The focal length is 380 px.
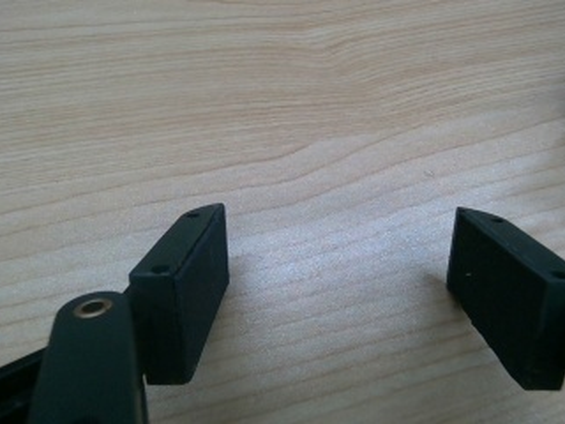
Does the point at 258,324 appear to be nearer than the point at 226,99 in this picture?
Yes

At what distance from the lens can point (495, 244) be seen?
0.242ft

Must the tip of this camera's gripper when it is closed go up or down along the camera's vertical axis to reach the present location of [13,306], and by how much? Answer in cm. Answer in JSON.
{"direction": "down", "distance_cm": 1.9}

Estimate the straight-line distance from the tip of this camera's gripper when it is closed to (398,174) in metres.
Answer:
0.033

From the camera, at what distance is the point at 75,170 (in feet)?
0.430

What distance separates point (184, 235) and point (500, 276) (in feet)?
0.208

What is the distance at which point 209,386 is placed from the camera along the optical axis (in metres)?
0.097

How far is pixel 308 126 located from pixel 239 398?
0.294 ft

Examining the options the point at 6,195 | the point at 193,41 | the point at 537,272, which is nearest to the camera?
the point at 537,272

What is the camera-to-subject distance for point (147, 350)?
0.229 ft

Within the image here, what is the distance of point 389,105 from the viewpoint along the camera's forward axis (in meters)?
0.141

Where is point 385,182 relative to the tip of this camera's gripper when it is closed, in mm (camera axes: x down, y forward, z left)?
(-17, 12, -19)

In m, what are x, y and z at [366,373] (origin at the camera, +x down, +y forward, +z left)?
(0.041, 0.097, -0.022)

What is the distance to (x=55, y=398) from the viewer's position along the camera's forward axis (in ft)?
0.164

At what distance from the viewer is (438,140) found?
13.2 cm

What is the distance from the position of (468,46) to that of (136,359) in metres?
0.167

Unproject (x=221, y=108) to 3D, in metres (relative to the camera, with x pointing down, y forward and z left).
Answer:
(-0.038, 0.143, 0.022)

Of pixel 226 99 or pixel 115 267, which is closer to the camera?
pixel 115 267

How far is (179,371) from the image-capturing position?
7.0 centimetres

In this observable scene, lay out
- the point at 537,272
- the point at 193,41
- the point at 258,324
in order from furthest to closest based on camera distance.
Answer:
the point at 193,41 → the point at 258,324 → the point at 537,272

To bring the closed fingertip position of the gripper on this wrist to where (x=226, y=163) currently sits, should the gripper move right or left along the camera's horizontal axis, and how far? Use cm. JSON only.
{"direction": "left", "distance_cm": 3.4}

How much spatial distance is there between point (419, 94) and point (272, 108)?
5.6 centimetres

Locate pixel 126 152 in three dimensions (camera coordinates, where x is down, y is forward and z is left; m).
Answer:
(-0.020, 0.134, 0.053)

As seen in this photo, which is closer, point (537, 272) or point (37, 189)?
point (537, 272)

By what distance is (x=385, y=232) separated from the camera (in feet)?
0.380

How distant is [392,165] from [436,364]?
64mm

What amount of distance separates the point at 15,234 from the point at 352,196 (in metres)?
0.104
